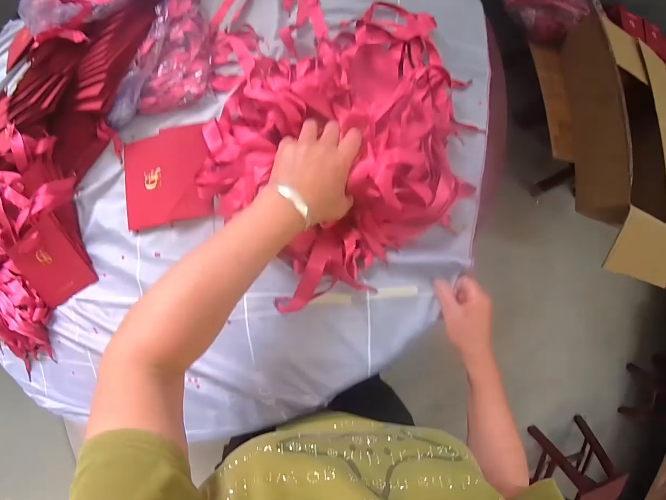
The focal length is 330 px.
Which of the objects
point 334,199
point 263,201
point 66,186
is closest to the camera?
point 263,201

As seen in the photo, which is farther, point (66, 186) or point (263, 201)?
point (66, 186)

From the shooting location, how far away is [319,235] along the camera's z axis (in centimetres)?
39.5

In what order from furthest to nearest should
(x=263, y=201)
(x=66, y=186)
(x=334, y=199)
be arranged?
(x=66, y=186) → (x=334, y=199) → (x=263, y=201)

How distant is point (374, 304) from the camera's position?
0.42m

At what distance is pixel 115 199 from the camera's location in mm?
424

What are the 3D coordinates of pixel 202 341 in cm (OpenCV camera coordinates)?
(-11.1, 7.7, 26.1)

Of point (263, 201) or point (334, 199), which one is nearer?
point (263, 201)

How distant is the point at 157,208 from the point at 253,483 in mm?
382

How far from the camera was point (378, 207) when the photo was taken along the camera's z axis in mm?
380

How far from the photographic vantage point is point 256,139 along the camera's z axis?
37.2 cm

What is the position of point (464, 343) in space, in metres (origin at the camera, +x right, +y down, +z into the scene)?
(0.168, 0.113, 0.381)

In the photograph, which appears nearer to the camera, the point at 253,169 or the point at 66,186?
the point at 253,169

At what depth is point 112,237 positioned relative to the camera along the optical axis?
0.43 meters

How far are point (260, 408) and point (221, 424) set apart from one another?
6.9 centimetres

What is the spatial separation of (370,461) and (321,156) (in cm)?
28.8

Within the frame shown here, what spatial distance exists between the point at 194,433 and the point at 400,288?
1.231ft

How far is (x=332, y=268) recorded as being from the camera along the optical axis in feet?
1.31

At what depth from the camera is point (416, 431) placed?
0.27 meters

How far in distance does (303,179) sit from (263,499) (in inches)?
11.13

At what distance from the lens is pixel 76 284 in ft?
1.40

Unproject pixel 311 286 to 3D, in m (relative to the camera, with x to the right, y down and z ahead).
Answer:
(-0.026, 0.043, 0.391)

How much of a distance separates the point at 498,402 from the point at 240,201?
395mm
